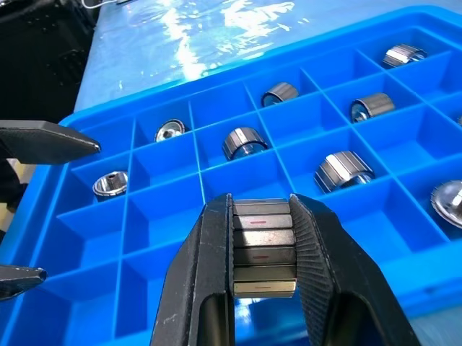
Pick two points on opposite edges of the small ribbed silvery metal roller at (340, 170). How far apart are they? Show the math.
True size ≈ 3.3 cm
Edge pixels: (314, 177), (366, 164)
Size in the image = √((366 − 314)² + (177 − 164)²) = 54 px
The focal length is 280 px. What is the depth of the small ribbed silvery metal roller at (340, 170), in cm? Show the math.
Depth = focal length × true size ÷ size in the image = 280 × 3.3 ÷ 54 = 17.1 cm
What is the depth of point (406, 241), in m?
0.164
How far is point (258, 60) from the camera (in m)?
0.249
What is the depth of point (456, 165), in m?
0.167
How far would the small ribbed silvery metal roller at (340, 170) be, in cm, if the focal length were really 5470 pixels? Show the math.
Depth = focal length × true size ÷ size in the image = 5470 × 3.3 ÷ 54 = 334.3 cm
